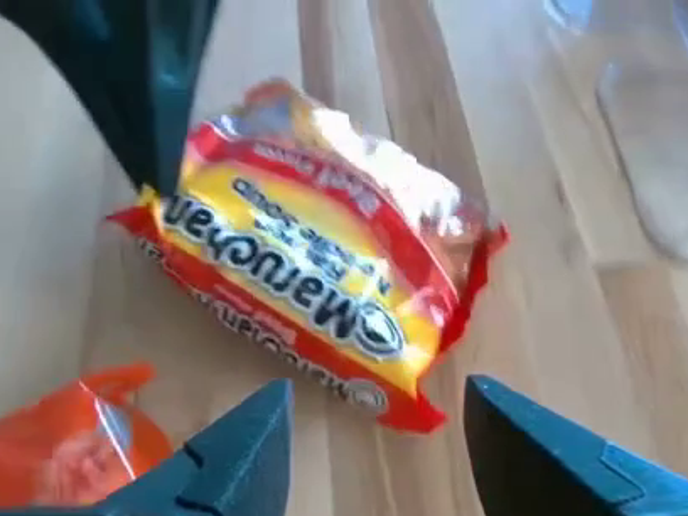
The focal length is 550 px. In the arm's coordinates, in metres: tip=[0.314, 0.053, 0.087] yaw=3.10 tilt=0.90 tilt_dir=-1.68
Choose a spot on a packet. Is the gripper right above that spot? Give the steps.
Packet: at (324, 241)
Where the gripper would land: (338, 500)
Error right in the picture ≈ -0.009 m
Error up in the picture ≈ 0.078 m
Picture right, in the arm's axes = (cos(yaw), sin(yaw)) = (cos(3.10), sin(3.10)) = (-0.999, 0.042)
Picture up, in the arm's axes = (-sin(yaw), cos(yaw)) = (-0.042, -0.999)
Move = error right * picture right + error up * picture up = -0.009 * (-0.999, 0.042) + 0.078 * (-0.042, -0.999) = (0.006, -0.078) m
Target = tip + move = (0.314, 0.053) + (0.006, -0.078) = (0.320, -0.025) m
Length of the move = sqrt(0.006^2 + (-0.078)^2) = 0.078 m
Lined up (within 0.02 m)? 0.078 >= 0.02, so no
